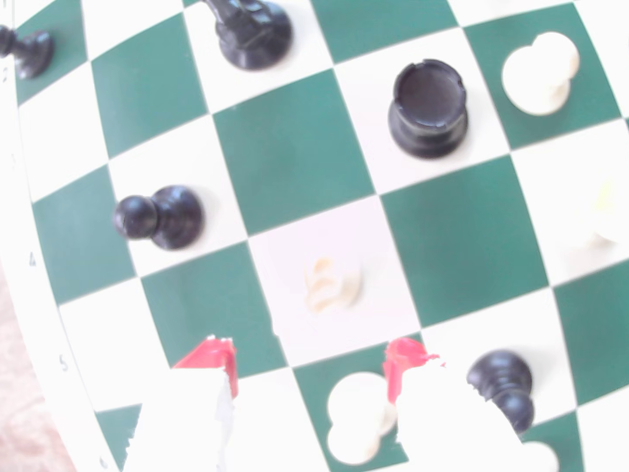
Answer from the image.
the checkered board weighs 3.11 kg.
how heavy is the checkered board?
the checkered board weighs 3.11 kg.
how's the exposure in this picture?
very bright and washed out
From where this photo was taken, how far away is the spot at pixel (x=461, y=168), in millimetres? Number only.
136
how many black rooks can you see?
just one
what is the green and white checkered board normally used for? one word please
chess
